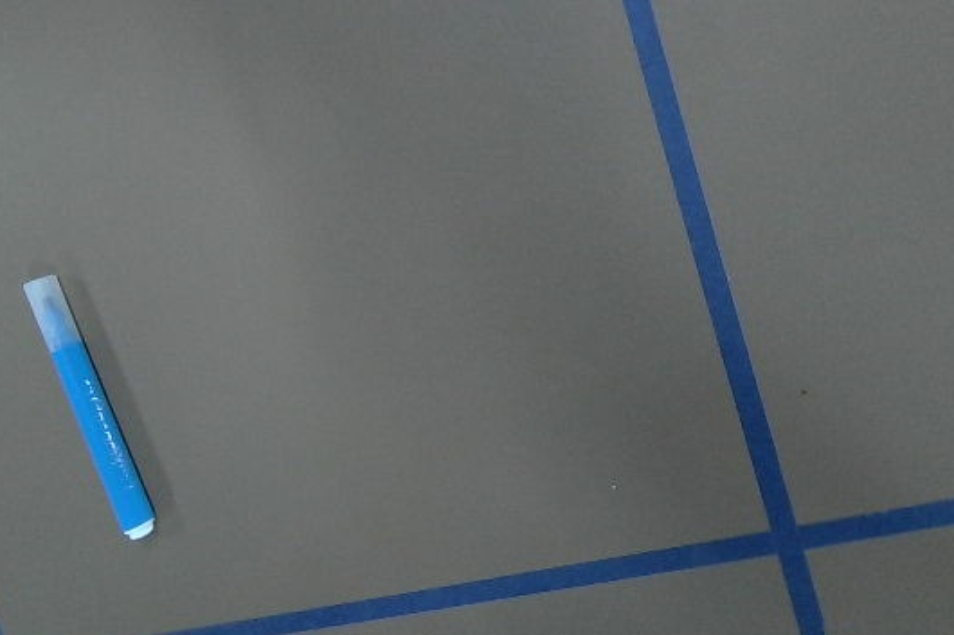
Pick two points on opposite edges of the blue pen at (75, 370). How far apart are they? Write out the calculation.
Actual size ~ 13.3 cm
Opposite edges: (39, 279), (143, 536)
Size in pixels = sqrt((143 - 39)**2 + (536 - 279)**2) = 277 px
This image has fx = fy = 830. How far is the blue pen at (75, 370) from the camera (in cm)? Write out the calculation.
Distance from the camera = focal length * actual size / size in pixels = 830 * 13.3 / 277 = 39.9 cm
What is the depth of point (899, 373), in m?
0.318
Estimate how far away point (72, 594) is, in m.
0.421
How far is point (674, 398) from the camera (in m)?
0.339
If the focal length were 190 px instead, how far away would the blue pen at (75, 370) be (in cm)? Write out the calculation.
Distance from the camera = focal length * actual size / size in pixels = 190 * 13.3 / 277 = 9.1 cm
